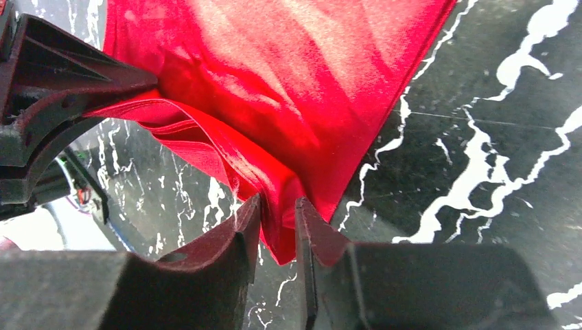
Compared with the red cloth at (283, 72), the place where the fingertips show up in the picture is lower.
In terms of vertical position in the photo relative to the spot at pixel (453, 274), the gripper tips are further up.
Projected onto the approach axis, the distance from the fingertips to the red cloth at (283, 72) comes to 0.06 metres.
